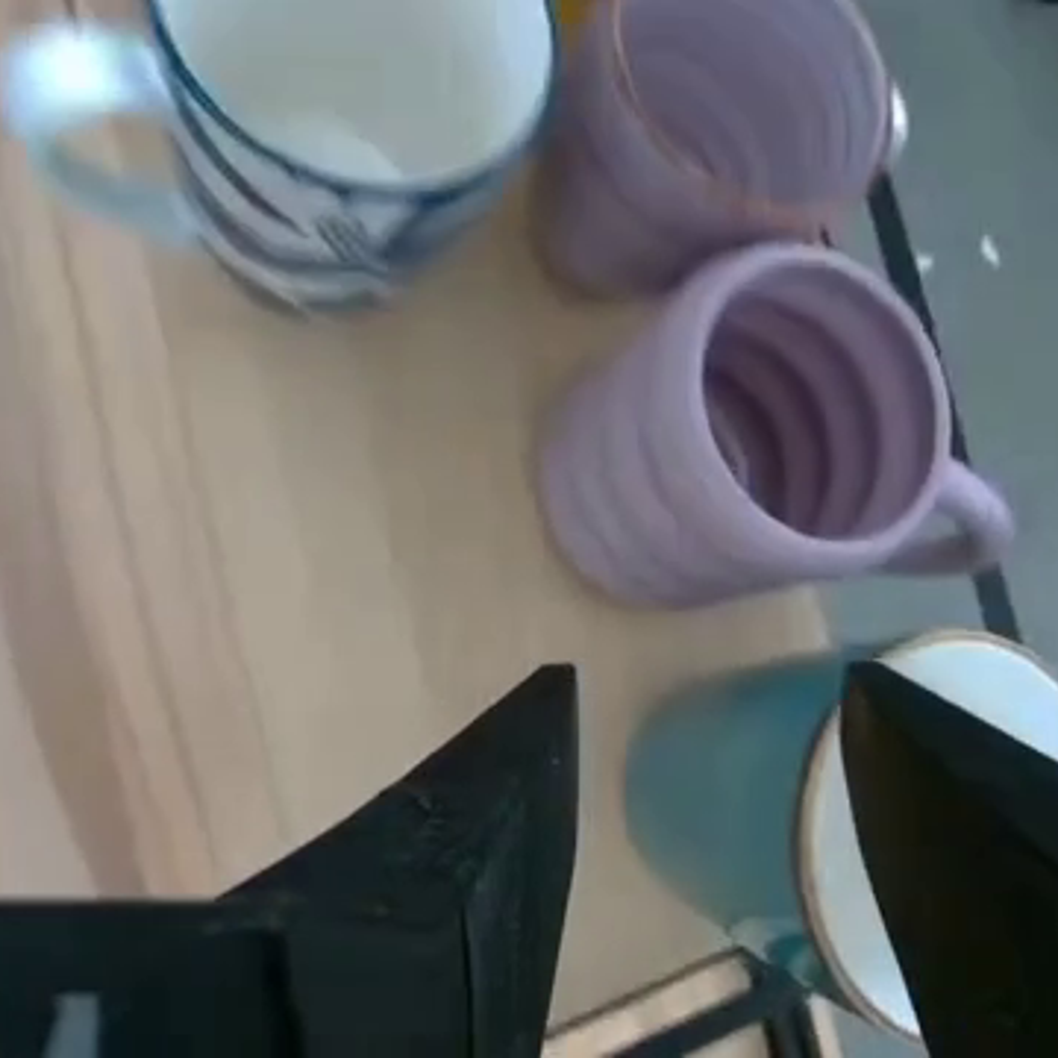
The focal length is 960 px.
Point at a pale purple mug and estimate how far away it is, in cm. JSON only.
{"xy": [739, 415], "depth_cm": 29.0}
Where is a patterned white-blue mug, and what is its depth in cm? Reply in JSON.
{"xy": [348, 107], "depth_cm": 19.4}
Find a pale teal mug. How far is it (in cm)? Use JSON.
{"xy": [739, 812], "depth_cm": 23.8}
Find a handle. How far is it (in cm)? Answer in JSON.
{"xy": [962, 553], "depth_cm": 27.5}
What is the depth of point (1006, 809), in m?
0.070
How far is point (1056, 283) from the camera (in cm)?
185.7
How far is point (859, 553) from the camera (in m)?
0.231
